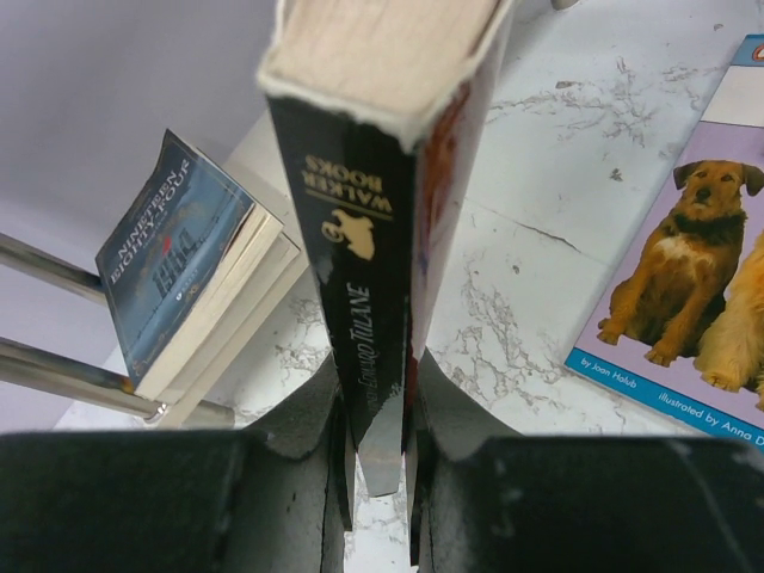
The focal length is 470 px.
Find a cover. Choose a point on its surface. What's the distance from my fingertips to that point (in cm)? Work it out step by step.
Where the fingertips would meet: pixel (383, 346), depth ≈ 14.9 cm
Cover: pixel (160, 257), depth ≈ 35.0 cm
Ahead = object depth - fingertip depth = 35.0 - 14.9 = 20.1 cm
Right of the fingertips ≈ -17.0 cm
Down from the fingertips ≈ -4.2 cm
Straight-line distance = √(ahead² + right² + down²) = √(20.1² + (-17.0)² + (-4.2)²) = 26.7 cm
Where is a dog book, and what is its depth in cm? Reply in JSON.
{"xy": [672, 337], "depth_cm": 23.0}
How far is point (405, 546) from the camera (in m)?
0.27
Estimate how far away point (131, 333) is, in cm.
33.0
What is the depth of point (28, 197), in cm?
44.6
